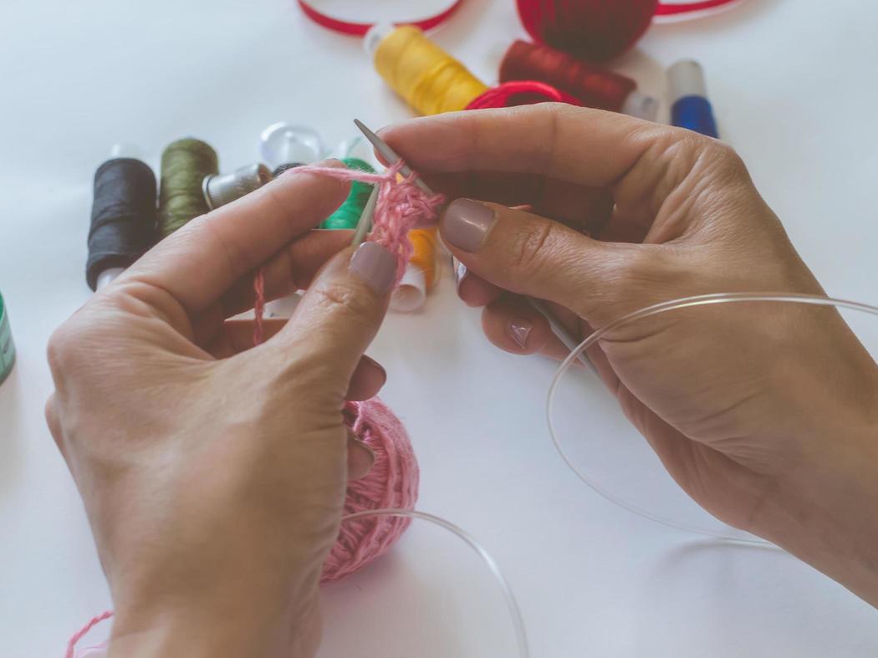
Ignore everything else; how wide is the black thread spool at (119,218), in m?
around 0.024 m
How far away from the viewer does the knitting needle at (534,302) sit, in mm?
around 505 mm
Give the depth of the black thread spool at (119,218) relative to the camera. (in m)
around 0.544 m
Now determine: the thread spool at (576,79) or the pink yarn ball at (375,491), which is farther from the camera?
the thread spool
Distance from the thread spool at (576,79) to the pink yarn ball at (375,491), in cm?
around 21.8 cm
